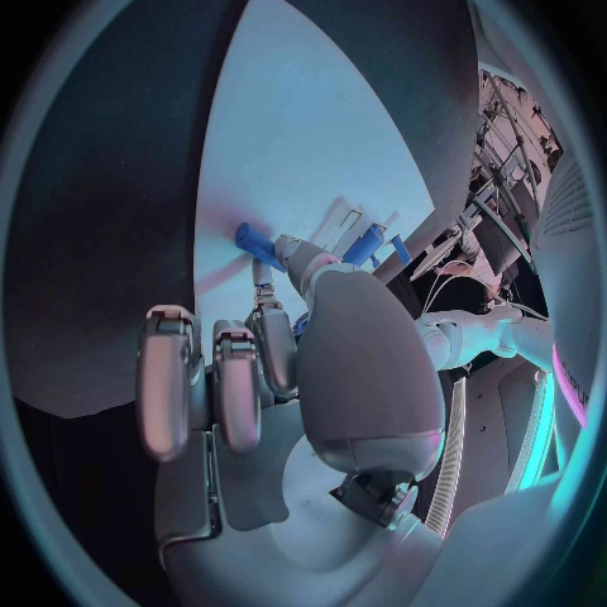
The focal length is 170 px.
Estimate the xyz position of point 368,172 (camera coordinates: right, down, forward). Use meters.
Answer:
(0.056, -0.085, 0.118)

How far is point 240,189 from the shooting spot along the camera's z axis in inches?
3.31

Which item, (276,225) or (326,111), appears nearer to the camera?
(326,111)

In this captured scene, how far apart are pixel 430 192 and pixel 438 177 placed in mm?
27

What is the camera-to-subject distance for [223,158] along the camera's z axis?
6.6cm

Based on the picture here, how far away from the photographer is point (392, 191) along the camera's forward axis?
0.152 meters

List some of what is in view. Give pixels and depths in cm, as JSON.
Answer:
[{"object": "small blue peg", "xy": [253, 235], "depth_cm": 10.5}]

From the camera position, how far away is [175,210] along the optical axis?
0.073 metres

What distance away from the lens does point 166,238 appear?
0.081 meters

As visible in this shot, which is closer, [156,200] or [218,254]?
[156,200]

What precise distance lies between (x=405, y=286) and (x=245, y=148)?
7.421ft

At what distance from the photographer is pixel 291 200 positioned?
10.9 centimetres

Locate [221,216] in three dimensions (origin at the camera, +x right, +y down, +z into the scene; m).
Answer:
(-0.046, -0.041, 0.091)

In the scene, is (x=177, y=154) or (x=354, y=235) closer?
(x=177, y=154)

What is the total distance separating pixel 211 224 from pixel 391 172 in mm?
154

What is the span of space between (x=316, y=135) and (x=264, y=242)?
6.5 centimetres

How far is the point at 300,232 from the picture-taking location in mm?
141

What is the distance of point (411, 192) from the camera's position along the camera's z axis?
6.75 inches
